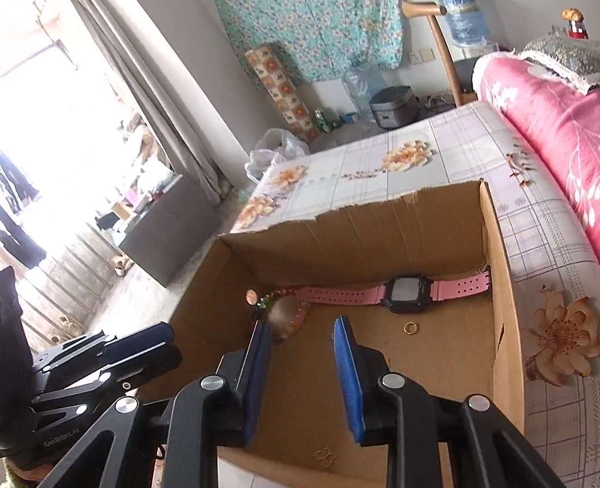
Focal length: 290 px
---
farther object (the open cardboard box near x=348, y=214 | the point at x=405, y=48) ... the point at x=405, y=48
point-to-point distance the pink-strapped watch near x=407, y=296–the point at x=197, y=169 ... 1.81 meters
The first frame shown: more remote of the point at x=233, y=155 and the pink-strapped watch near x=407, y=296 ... the point at x=233, y=155
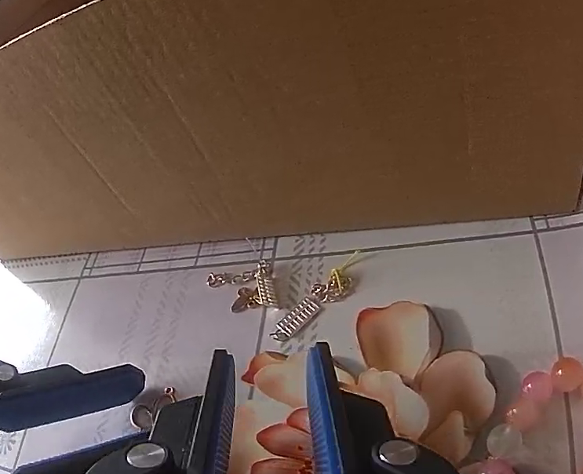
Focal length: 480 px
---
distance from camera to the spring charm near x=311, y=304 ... 0.17 meters
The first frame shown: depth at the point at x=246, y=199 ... 1.81 meters
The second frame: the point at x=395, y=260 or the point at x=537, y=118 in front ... the point at x=537, y=118
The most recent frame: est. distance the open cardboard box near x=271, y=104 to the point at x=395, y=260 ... 0.07 meters
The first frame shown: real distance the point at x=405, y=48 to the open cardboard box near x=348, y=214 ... 1.88 meters
